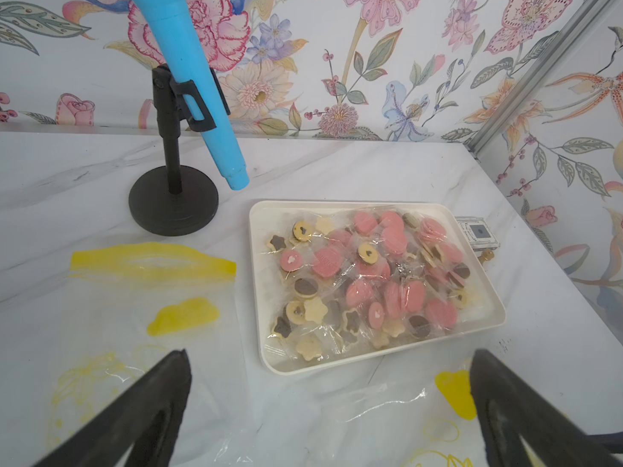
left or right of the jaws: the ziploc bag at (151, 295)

The ziploc bag at (151, 295)? left.

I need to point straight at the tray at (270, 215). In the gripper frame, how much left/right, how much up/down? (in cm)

Aligning the claw with the tray at (270, 215) in the end effector's frame takes 9.1 centimetres left and 12.3 centimetres down.

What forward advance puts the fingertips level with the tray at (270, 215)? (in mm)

Estimated 322 millimetres.

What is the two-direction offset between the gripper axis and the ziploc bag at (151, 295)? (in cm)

It's 20.5 centimetres left and 14.6 centimetres down in the gripper's frame.

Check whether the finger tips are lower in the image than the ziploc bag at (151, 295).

Yes.

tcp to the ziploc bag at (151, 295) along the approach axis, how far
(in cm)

18.7 centimetres.

